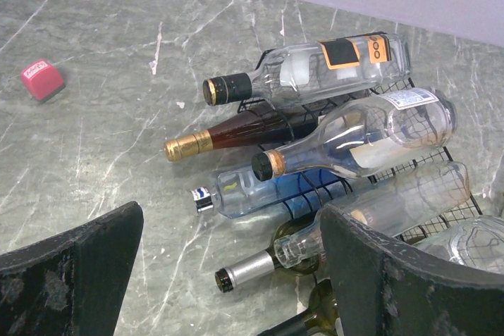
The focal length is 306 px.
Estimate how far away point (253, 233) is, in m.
0.45
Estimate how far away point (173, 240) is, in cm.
41.5
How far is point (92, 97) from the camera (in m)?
0.44
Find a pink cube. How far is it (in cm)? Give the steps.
Position in the image: (43, 79)
Endpoints: (31, 64), (55, 93)
Span in the image = √((55 − 31)² + (93 − 64)²) = 38 px
Actual span ≈ 4.9 cm
Distance from the camera = focal length × actual span / span in the image = 306 × 4.9 / 38 = 39.5 cm
